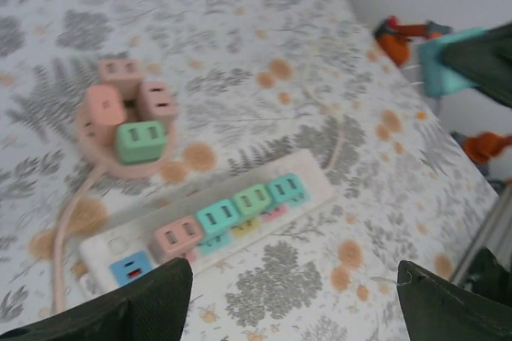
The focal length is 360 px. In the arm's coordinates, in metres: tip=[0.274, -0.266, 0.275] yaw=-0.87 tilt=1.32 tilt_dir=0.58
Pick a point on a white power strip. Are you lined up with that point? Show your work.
White power strip: at (110, 247)
Spot straight below the gripper: (183, 335)
Gap right in the image ≈ -0.083 m
Gap up in the image ≈ 0.071 m
Image right, in the arm's axes = (cos(yaw), sin(yaw)) = (cos(-0.87), sin(-0.87)) = (0.645, -0.764)
Image up, in the arm's axes = (-sin(yaw), cos(yaw)) = (0.764, 0.645)
Move = gap right × image right + gap up × image up = -0.083 × (0.645, -0.764) + 0.071 × (0.764, 0.645) = (0.001, 0.109) m
Goal = tip + move = (0.274, -0.266) + (0.001, 0.109) = (0.275, -0.157) m
Length of the move = √(0.001² + 0.109²) = 0.109 m
Lined up (within 0.02 m)? 0.109 ≥ 0.02, so no
